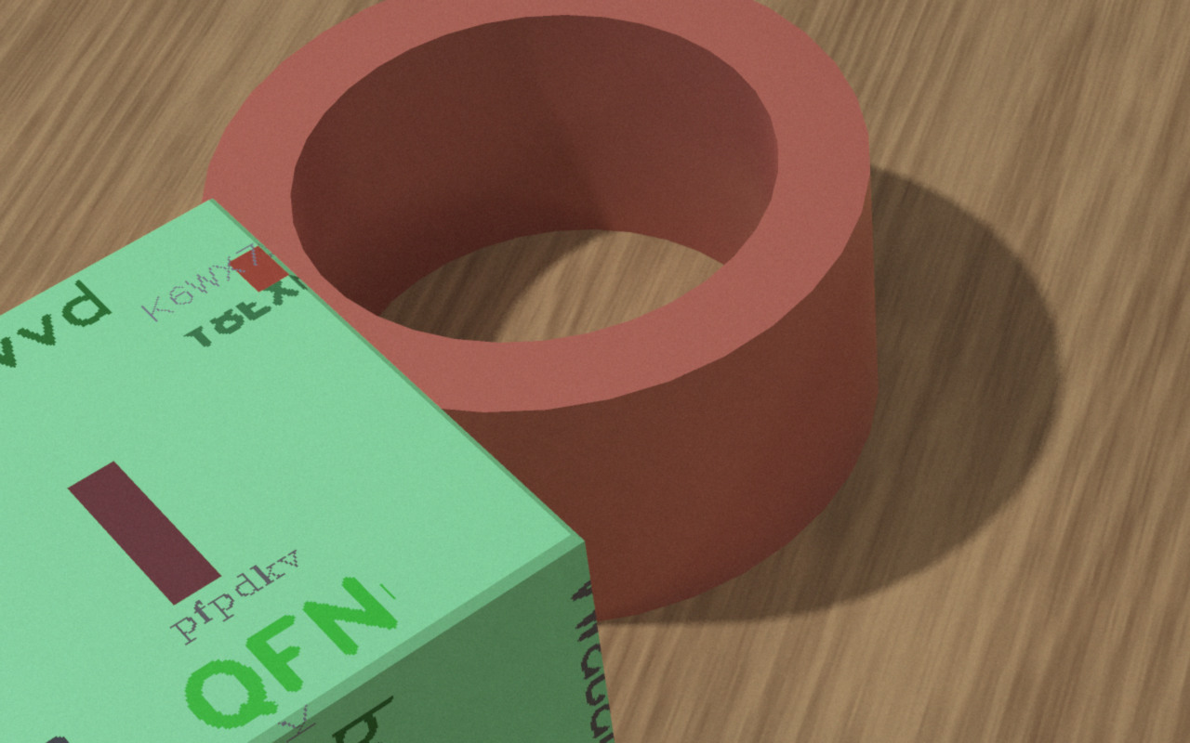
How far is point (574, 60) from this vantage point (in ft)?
1.571

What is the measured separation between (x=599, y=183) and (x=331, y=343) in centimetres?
23.1

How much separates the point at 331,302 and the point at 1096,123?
15.7 centimetres

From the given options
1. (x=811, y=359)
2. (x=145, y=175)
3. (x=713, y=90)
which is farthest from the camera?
(x=145, y=175)

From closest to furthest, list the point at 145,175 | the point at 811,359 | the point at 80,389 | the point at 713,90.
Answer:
the point at 80,389 < the point at 811,359 < the point at 713,90 < the point at 145,175

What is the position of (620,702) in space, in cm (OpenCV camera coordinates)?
(0.4, 5.0, 43.2)

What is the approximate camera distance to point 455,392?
0.414m

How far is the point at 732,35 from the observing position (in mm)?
464

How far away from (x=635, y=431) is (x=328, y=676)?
0.177 meters

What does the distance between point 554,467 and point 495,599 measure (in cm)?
17.1

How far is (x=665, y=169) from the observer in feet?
1.608

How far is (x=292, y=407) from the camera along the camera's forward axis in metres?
0.265

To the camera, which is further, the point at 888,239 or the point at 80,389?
the point at 888,239

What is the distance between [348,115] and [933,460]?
110mm

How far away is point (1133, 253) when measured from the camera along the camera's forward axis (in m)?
0.489

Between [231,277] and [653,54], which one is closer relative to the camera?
[231,277]

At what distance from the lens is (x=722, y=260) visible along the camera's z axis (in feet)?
1.628

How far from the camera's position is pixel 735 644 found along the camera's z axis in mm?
438

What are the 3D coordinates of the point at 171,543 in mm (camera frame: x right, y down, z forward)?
(-37, 15, 254)

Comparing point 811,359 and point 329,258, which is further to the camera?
point 329,258

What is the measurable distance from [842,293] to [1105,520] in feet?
0.188

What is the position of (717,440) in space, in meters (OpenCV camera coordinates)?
(0.018, 0.010, 0.424)

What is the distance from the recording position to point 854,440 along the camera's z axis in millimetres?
457
